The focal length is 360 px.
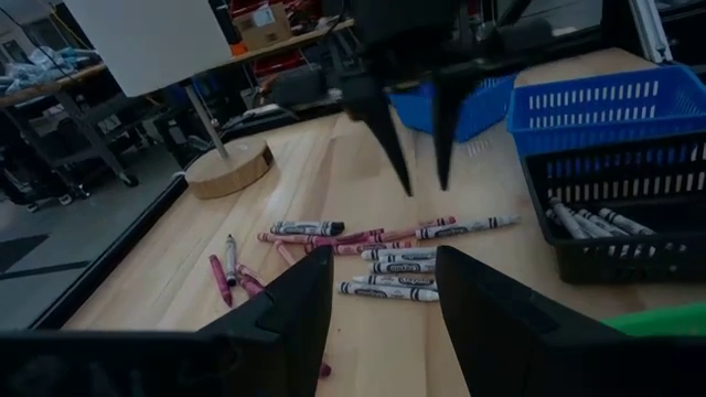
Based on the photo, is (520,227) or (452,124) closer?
(452,124)

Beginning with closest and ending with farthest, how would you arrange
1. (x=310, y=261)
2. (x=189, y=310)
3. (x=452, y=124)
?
(x=310, y=261) → (x=452, y=124) → (x=189, y=310)

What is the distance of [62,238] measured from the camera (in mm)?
2585

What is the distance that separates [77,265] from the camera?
2.182 metres

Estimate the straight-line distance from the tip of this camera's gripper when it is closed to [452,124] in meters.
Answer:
0.161

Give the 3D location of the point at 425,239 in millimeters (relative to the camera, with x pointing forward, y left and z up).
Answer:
(330, -64, -35)

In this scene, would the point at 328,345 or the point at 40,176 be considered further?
the point at 40,176

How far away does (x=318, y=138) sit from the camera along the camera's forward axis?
0.618 metres

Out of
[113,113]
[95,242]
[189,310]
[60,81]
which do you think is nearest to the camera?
[189,310]

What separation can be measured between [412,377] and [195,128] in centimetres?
295.5

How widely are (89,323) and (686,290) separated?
0.512m

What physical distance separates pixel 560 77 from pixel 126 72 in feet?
1.992

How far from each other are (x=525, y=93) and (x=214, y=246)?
0.402 m

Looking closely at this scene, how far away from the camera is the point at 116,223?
2.533 metres

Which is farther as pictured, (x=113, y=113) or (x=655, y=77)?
(x=113, y=113)

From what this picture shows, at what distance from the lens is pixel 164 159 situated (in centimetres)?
342.3

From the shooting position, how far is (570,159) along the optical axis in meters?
0.285

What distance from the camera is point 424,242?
0.328 meters

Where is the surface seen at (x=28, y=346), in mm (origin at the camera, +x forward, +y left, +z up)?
(34, 31, -14)

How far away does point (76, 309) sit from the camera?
1.301ft

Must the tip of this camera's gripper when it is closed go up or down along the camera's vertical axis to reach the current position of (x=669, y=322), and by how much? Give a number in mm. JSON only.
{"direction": "down", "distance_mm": 35}

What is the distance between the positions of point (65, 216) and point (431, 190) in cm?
359.2

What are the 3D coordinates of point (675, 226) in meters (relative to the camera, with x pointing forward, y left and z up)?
(0.262, -0.237, -0.019)

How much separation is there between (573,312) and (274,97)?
0.716ft

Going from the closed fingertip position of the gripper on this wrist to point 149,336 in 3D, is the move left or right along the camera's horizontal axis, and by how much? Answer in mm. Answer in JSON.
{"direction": "left", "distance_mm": 30}

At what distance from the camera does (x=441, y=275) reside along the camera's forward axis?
99 millimetres

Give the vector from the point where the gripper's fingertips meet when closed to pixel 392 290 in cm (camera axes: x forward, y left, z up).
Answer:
(17.3, -1.9, -5.1)
